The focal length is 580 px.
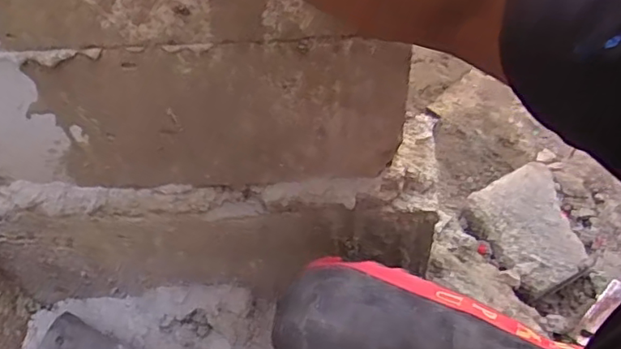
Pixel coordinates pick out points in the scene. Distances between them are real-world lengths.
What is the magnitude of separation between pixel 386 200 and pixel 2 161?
0.396 meters

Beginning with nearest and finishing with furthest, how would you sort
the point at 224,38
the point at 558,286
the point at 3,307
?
the point at 224,38
the point at 3,307
the point at 558,286

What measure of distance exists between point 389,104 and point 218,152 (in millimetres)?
175

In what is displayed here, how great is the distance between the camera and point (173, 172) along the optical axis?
60.1 cm

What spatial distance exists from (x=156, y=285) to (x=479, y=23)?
0.601m

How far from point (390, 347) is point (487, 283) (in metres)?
0.471

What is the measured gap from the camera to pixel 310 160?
1.880 feet

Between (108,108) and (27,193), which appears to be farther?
(27,193)

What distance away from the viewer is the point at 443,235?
96.6 centimetres

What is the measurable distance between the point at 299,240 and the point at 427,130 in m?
0.198

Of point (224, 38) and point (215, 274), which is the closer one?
point (224, 38)

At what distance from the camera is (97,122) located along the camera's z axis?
0.538 meters

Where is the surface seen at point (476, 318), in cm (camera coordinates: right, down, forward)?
(14.8, 12.8, 51.6)

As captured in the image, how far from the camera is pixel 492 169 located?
42.86 inches

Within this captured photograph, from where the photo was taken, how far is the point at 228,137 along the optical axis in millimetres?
548

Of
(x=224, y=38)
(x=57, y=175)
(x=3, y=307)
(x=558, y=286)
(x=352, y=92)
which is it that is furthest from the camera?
(x=558, y=286)

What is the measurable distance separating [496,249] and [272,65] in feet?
2.017

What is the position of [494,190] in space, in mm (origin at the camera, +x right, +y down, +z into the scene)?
(307, 26, 965)

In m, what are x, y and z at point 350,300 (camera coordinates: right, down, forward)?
(0.033, 0.105, 0.482)

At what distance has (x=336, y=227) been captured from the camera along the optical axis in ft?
2.156

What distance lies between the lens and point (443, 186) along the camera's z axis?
3.418ft

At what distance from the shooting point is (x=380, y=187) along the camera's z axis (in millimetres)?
606
